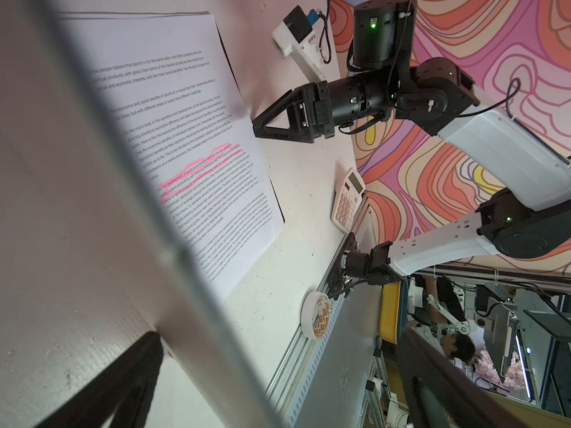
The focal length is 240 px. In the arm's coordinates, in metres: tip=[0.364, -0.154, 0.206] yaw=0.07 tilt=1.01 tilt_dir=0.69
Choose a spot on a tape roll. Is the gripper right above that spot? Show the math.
Tape roll: pixel (317, 315)
Spot straight below the gripper: (98, 281)
Offset right in the image: about 0.379 m
Offset up in the image: about -0.130 m
Image right, in the arm's axes = (cos(yaw), sin(yaw)) = (cos(0.07), sin(0.07)) = (0.998, 0.070)
Image up, in the arm's axes = (-sin(yaw), cos(yaw)) = (-0.070, 0.998)
Move = offset right * image right + offset up * image up = 0.379 * (0.998, 0.070) + (-0.130) * (-0.070, 0.998) = (0.387, -0.103) m
New position = tip + move = (0.364, -0.154) + (0.387, -0.103) = (0.751, -0.257) m
Length of the move = sqrt(0.387^2 + (-0.103)^2) = 0.400 m
Lined up (within 0.02 m)? 0.400 >= 0.02, so no
